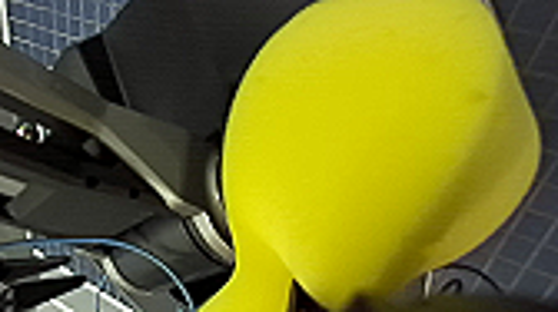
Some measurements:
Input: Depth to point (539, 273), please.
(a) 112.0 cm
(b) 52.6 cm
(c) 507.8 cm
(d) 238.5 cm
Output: (b) 52.6 cm
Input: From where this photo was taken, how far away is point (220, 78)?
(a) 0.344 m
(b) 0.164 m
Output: (a) 0.344 m
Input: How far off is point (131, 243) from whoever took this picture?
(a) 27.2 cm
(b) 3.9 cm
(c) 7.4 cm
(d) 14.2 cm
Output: (a) 27.2 cm
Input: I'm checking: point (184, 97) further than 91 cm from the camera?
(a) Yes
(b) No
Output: (b) No
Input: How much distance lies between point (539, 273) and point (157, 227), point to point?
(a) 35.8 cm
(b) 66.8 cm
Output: (b) 66.8 cm
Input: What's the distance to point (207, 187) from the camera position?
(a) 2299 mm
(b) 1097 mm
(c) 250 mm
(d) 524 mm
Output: (c) 250 mm
